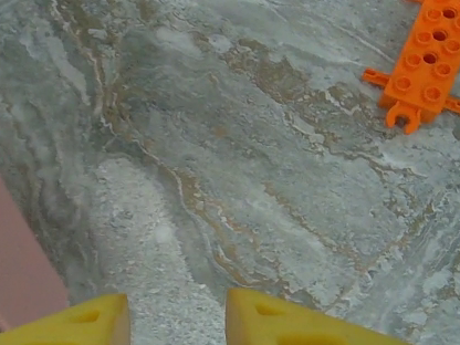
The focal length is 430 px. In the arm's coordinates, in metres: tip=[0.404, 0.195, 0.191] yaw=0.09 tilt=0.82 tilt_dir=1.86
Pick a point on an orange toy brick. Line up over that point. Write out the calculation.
Orange toy brick: at (437, 38)
Spot straight below the gripper: (239, 309)
Offset right in the image ≈ 0.130 m
Offset up in the image ≈ 0.150 m
Image right, in the arm's axes = (cos(yaw), sin(yaw)) = (cos(0.09), sin(0.09)) = (0.996, 0.090)
Image up, in the arm's axes = (-sin(yaw), cos(yaw)) = (-0.090, 0.996)
Move = offset right · image right + offset up · image up = 0.130 · (0.996, 0.090) + 0.150 · (-0.090, 0.996) = (0.116, 0.161) m
Goal = tip + move = (0.404, 0.195) + (0.116, 0.161) = (0.520, 0.356) m
Distance to move = √(0.116² + 0.161²) = 0.198 m
Lined up before moving (within 0.02 m)? 0.198 ≥ 0.02, so no
